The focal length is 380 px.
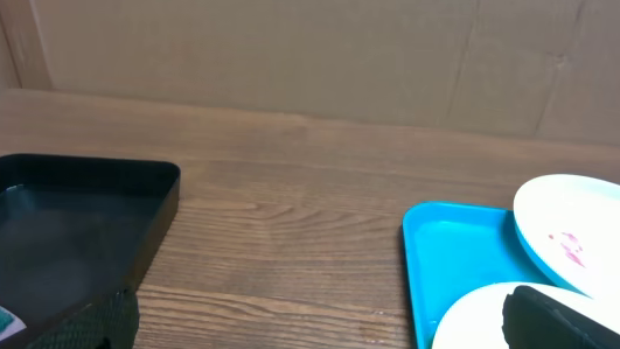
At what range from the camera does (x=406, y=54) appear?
0.556m

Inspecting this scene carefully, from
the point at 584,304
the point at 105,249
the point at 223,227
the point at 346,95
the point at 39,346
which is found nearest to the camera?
the point at 39,346

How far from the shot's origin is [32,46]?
0.620 m

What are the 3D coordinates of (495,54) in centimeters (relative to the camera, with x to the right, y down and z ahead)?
(27.2, -17.6, 54.2)

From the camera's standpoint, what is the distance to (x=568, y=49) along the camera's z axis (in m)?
0.527

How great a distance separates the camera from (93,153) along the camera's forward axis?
47.5cm

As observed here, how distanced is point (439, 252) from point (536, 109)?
1.193 ft

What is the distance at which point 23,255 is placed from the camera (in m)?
0.321

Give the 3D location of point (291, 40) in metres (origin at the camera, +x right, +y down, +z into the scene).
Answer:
(-0.028, -0.201, 0.567)

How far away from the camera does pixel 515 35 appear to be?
1.729 feet

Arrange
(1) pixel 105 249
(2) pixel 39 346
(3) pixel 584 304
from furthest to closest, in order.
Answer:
(1) pixel 105 249 → (3) pixel 584 304 → (2) pixel 39 346

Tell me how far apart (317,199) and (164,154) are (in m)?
0.208

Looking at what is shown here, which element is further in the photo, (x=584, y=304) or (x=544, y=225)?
(x=544, y=225)

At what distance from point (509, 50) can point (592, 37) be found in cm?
11.2

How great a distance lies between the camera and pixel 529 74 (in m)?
0.550

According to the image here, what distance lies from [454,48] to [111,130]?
1.653 ft

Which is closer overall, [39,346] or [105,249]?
[39,346]

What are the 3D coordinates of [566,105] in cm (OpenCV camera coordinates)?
(39.6, -10.6, 56.5)

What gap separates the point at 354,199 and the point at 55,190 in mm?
312

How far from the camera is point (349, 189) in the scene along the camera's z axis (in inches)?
17.33

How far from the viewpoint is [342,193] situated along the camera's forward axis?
0.432m

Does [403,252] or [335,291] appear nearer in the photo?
[335,291]

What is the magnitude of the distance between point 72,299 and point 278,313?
0.153m
